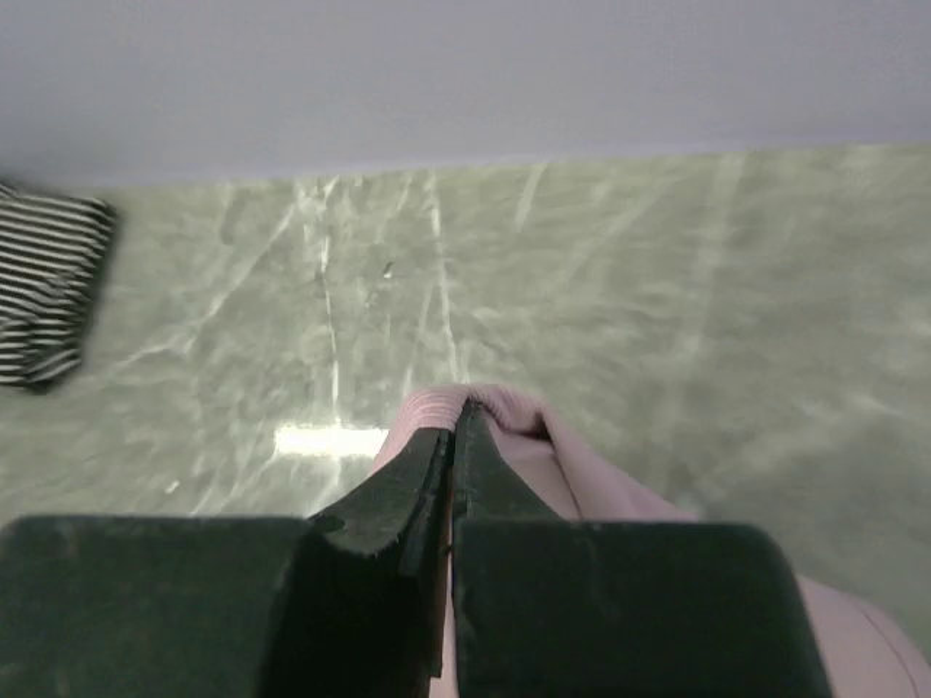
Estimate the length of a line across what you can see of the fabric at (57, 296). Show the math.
Real span ≈ 16.7 cm
Opposite edges: (57, 195), (57, 380)
Span in the image = 380 - 195 = 185 px
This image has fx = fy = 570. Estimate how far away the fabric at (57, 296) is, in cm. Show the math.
Depth = focal length * real span / span in the image = 570 * 16.7 / 185 = 51.5 cm
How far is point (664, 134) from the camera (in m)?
0.426
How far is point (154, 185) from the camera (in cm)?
53.4
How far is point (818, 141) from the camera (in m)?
0.425
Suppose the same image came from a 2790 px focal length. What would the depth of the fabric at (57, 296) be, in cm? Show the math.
Depth = focal length * real span / span in the image = 2790 * 16.7 / 185 = 251.9 cm
